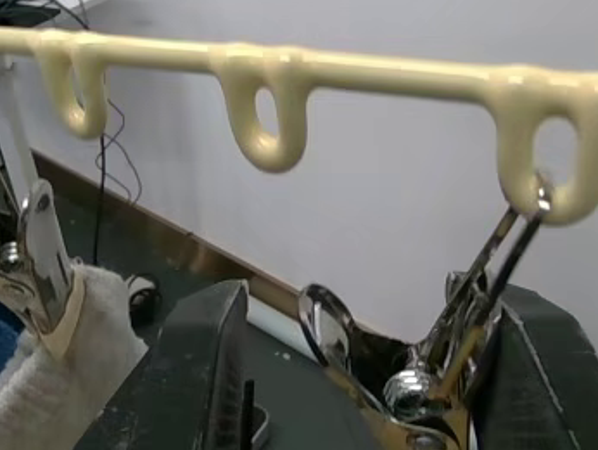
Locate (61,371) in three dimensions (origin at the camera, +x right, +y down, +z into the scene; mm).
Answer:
(-55, 33, 154)

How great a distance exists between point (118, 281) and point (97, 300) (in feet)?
0.035

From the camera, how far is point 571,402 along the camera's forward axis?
0.068m

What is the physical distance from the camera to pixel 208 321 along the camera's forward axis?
0.083m

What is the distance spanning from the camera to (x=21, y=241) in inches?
5.21

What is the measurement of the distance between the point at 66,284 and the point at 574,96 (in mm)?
116

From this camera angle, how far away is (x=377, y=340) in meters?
0.101

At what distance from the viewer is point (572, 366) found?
0.240ft

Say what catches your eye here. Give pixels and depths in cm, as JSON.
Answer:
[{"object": "free metal clip", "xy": [424, 412], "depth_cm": 9.1}]

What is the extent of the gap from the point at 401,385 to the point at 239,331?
0.078 ft

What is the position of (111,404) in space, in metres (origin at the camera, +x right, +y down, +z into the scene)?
(-0.020, 0.019, 0.071)

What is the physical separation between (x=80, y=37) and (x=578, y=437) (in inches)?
2.92

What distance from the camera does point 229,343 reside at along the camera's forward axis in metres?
0.082

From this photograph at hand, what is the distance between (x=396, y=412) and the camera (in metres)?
0.093

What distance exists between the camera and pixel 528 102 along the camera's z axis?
0.065 meters
